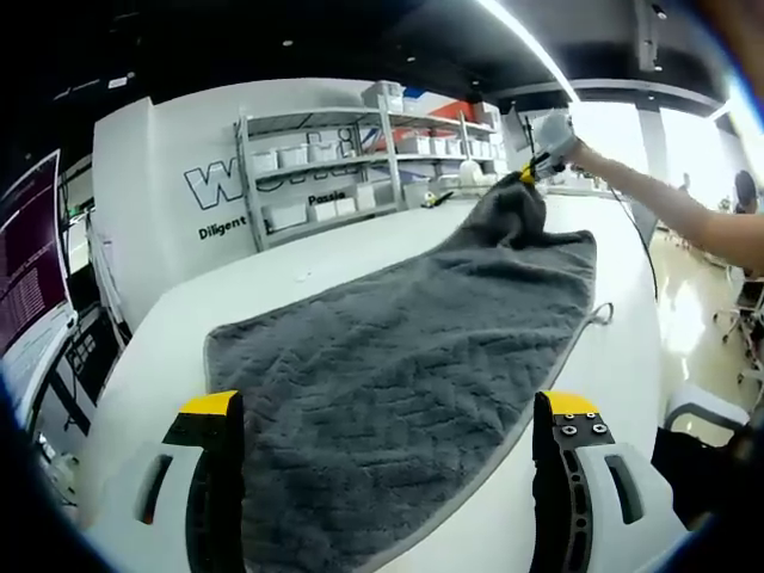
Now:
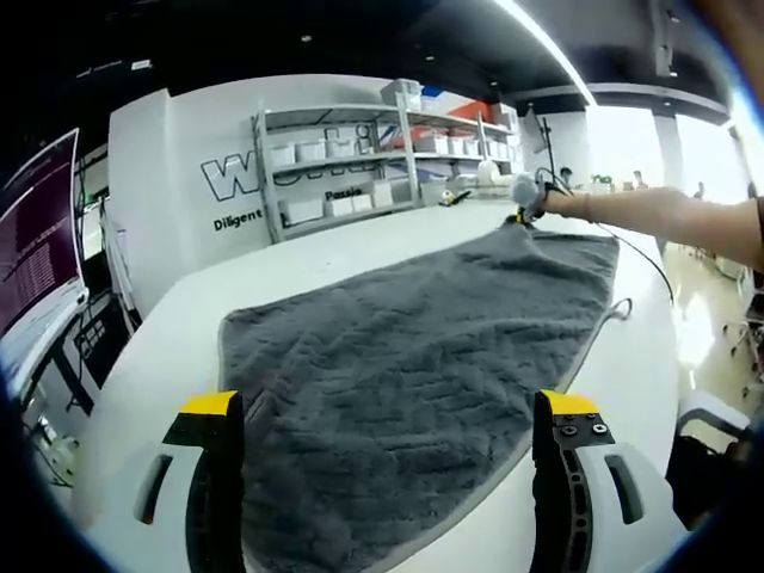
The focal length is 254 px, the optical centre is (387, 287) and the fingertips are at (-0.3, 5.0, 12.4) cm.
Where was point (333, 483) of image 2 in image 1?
[312, 497]
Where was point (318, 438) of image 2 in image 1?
[298, 454]
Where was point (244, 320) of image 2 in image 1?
[227, 336]
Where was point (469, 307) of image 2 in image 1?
[445, 318]
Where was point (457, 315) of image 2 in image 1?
[433, 327]
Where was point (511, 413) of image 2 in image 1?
[482, 428]
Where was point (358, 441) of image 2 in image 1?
[335, 456]
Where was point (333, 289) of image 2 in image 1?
[313, 302]
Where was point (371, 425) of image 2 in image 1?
[347, 441]
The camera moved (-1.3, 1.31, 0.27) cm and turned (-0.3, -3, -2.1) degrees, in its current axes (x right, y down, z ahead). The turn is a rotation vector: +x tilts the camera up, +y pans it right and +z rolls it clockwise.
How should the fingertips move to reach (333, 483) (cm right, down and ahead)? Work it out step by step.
In image 1: (312, 497)
Lens distortion: too large to triangulate
Depth by eye: about 10.4 cm
Right of the camera: about -2.9 cm
Down from the camera: about 10.6 cm
From the fingertips = (right, down, depth) - fingertips = (-2.9, 10.6, 10.4) - (-0.3, 5.0, 12.4) = (-2.6, 5.6, -2.0) cm
Between the fingers? no
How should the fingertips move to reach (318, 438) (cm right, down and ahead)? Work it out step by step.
In image 1: (298, 454)
Lens distortion: too large to triangulate
Depth by eye: about 13.4 cm
Right of the camera: about -4.3 cm
Down from the camera: about 9.5 cm
From the fingertips = (right, down, depth) - fingertips = (-4.3, 9.5, 13.4) - (-0.3, 5.0, 12.4) = (-4.0, 4.5, 1.0) cm
Between the fingers? no
